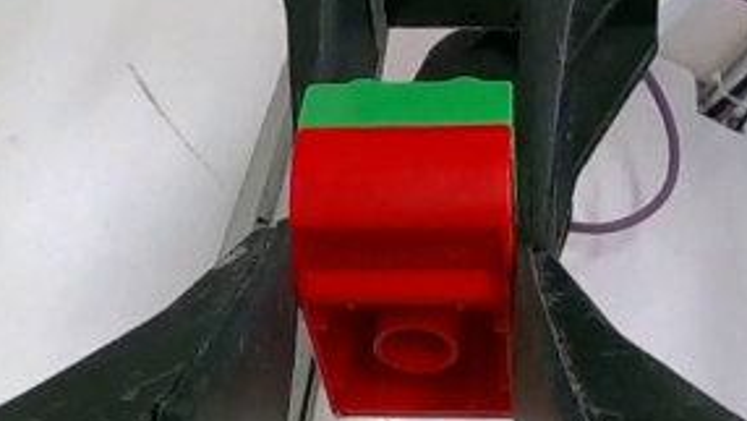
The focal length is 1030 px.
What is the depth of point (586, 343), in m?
0.103
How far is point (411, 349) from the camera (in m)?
0.165
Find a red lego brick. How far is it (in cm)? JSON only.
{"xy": [400, 215], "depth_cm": 14.5}
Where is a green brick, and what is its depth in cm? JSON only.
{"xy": [463, 103], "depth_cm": 15.1}
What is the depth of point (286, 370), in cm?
14.0
